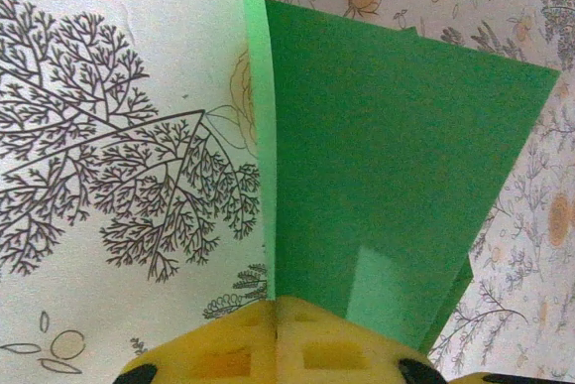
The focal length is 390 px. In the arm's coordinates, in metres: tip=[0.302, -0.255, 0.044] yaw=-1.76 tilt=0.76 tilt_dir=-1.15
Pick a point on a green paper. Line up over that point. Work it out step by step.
Green paper: pixel (259, 42)
Spot straight below the gripper: (220, 288)
Offset right in the picture ~ 0.009 m
Offset up in the picture ~ 0.072 m
Picture right, in the arm's axes = (cos(yaw), sin(yaw)) = (cos(-1.76), sin(-1.76)) = (-0.188, -0.982)
Picture up, in the arm's axes = (-sin(yaw), cos(yaw)) = (0.982, -0.188)
Move = offset right * picture right + offset up * picture up = 0.009 * (-0.188, -0.982) + 0.072 * (0.982, -0.188) = (0.069, -0.022) m
New position = tip + move = (0.302, -0.255) + (0.069, -0.022) = (0.371, -0.277) m
Length of the move = sqrt(0.069**2 + (-0.022)**2) = 0.072 m
Lined up already (within 0.02 m)? 0.072 >= 0.02, so no
